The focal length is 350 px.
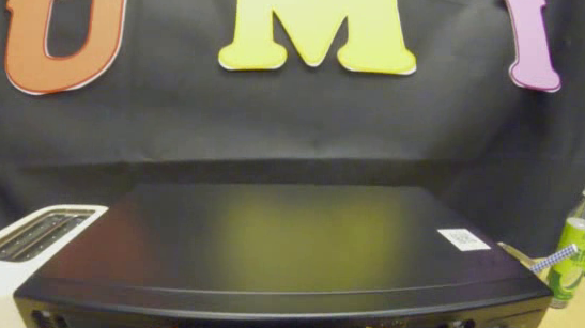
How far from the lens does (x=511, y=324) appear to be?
0.511 ft

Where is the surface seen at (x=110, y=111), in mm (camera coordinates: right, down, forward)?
(-315, -117, 554)

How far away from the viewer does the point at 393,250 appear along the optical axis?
0.22 m

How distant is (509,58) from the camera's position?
0.61 m

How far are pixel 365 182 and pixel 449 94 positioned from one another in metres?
0.26

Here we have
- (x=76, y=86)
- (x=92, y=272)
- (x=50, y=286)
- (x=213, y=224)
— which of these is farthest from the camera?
(x=76, y=86)

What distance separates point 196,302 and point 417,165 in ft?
1.74

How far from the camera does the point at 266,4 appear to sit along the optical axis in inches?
23.12

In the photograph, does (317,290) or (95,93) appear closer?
(317,290)

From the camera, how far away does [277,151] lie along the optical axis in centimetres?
57.9

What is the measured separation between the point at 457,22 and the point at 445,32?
1.82 inches

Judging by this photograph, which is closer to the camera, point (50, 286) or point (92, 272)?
point (50, 286)

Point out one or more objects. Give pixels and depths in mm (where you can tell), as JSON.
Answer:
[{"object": "white toaster", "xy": [0, 285], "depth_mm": 184}, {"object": "green bottle", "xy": [573, 246]}, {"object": "black toaster oven", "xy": [273, 249], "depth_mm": 217}]

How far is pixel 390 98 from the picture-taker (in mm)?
600

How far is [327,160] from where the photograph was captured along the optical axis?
585 millimetres

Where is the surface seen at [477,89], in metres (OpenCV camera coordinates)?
(0.360, -0.180, 0.607)

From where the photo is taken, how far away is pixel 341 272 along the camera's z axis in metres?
0.19

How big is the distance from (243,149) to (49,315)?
454 mm
